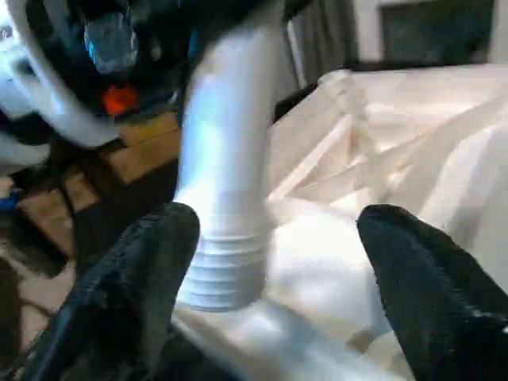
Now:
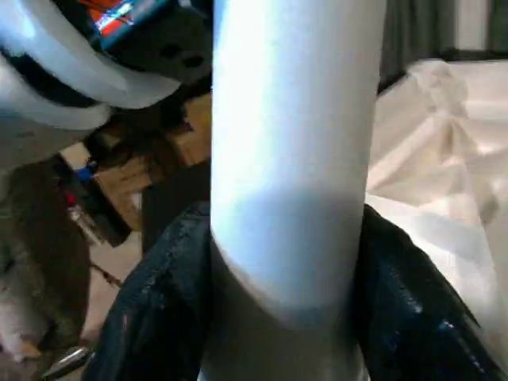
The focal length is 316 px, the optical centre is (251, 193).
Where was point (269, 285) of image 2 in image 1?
hidden
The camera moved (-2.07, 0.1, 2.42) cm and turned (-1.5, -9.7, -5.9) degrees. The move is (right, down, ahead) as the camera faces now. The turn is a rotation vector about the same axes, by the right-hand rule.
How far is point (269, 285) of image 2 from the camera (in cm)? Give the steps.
Match in image 1: hidden, so can't triangulate
Depth by eye ≈ 7.5 cm
